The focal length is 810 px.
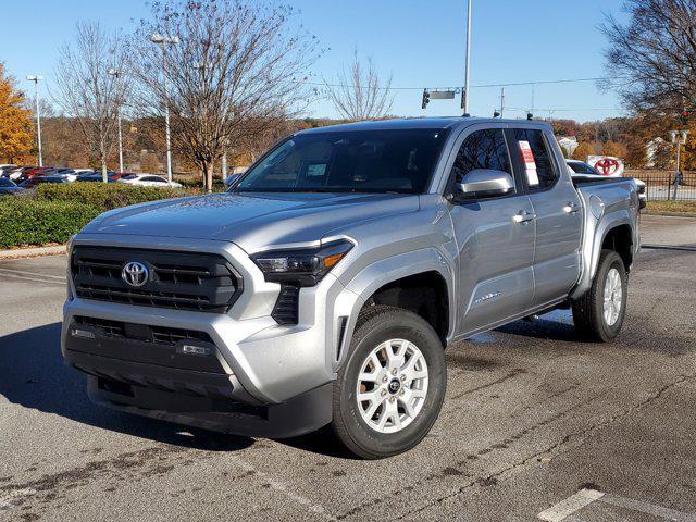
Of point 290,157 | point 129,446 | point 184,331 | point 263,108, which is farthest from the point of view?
point 263,108

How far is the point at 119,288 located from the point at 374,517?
1756 mm

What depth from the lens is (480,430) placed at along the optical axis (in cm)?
495

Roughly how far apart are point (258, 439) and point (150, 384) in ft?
3.08

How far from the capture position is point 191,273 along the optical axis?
398 cm

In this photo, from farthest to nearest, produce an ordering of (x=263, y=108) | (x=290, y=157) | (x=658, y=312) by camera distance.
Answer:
(x=263, y=108)
(x=658, y=312)
(x=290, y=157)

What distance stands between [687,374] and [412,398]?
2836 millimetres

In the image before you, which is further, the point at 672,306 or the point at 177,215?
the point at 672,306

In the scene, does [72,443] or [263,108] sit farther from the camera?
[263,108]

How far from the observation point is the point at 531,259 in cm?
580

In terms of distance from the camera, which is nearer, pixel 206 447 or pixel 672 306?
pixel 206 447

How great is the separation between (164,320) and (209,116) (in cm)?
1794

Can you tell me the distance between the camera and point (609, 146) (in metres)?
78.6

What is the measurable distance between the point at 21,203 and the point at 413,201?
13844mm

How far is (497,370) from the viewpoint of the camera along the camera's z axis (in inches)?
252

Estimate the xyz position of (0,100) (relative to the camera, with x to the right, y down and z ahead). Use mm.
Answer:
(-22237, -10266, 52094)

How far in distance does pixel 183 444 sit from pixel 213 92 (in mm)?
17343

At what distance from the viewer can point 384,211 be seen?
459 centimetres

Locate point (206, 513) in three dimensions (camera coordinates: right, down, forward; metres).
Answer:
(-0.66, 1.17, 3.78)

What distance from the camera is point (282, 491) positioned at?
404 centimetres

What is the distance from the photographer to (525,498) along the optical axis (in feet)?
12.9

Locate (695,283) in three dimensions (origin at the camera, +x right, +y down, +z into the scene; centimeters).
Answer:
(475, 30, 1113)

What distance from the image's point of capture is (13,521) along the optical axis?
3.71m
